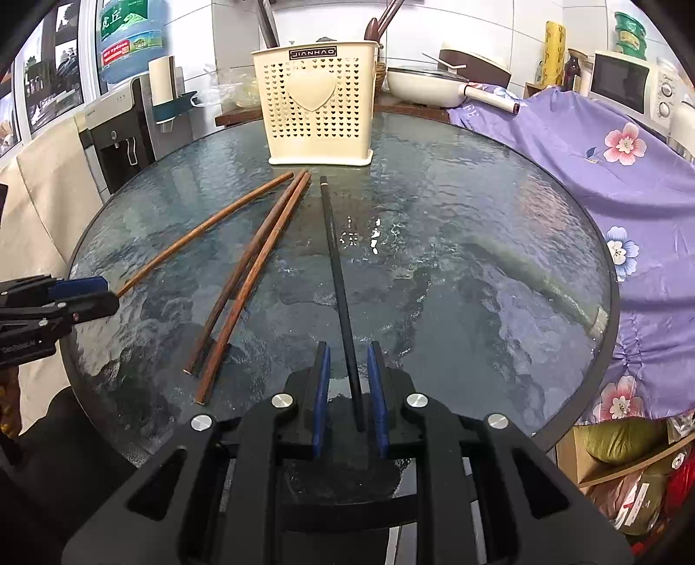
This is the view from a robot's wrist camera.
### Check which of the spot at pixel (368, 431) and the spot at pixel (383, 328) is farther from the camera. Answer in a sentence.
That would be the spot at pixel (383, 328).

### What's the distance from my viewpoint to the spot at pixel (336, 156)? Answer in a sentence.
It's about 30.7 cm away.

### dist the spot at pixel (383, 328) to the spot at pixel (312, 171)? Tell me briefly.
22.6 cm or so.

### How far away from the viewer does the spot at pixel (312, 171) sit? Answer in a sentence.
The depth is 29.9 cm.

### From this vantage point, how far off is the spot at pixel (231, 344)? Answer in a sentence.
That's 13.9 cm.

